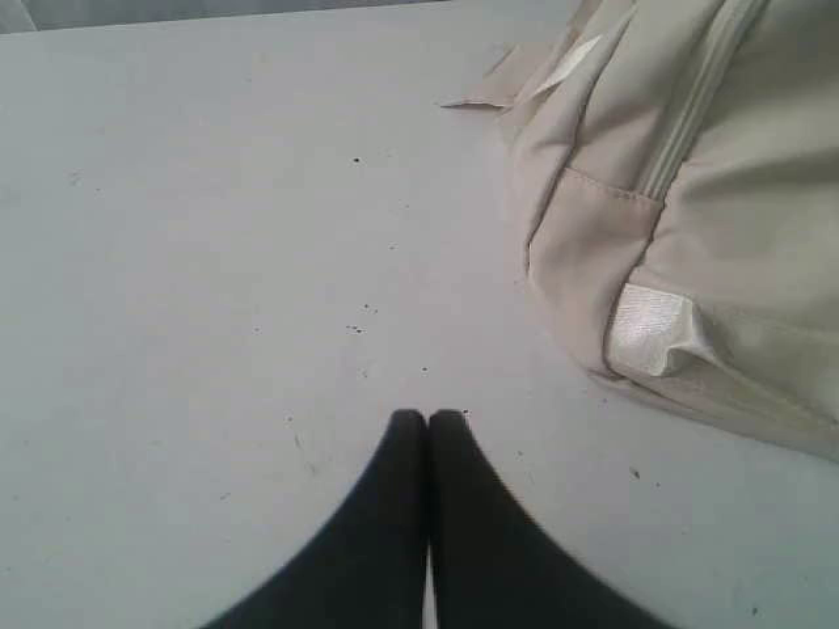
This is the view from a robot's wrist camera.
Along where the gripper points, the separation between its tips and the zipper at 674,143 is 5.7 in.
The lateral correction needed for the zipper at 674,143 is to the right.
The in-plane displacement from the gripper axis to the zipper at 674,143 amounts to 3.7 in right and 1.4 in up.
